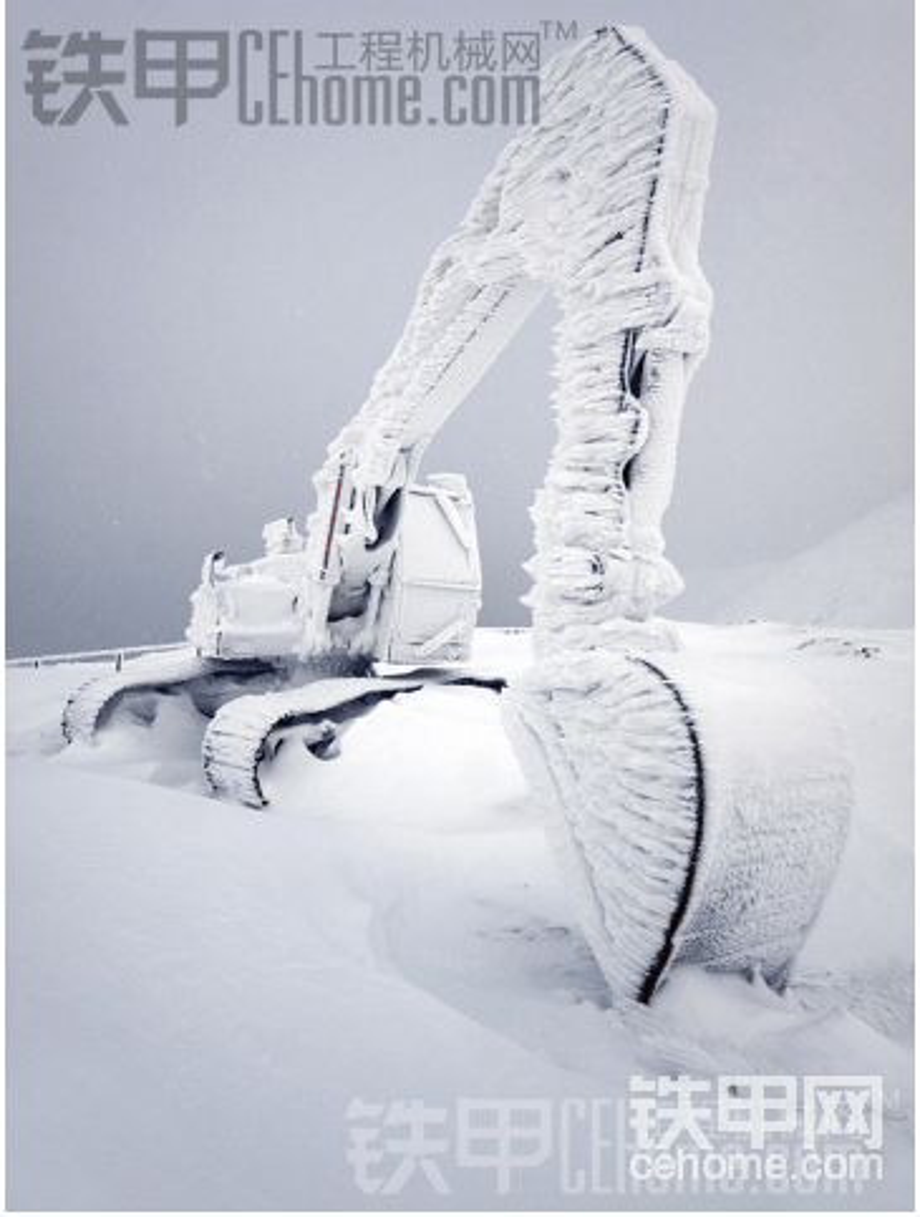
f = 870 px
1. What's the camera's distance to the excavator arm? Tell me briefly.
15.7 ft from the camera.
